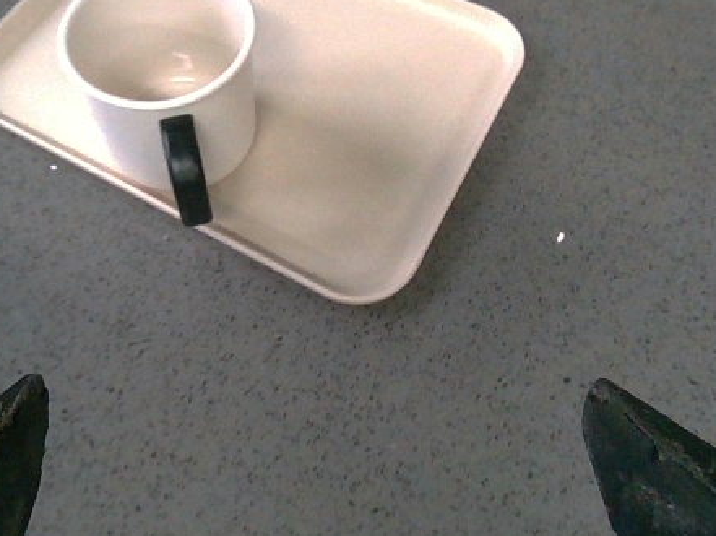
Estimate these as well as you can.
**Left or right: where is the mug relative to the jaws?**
left

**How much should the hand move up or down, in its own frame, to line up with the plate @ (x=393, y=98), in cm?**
down 4.7 centimetres

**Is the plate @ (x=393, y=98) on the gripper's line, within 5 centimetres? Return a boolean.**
false

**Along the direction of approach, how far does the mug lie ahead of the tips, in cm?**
approx. 30.9 centimetres

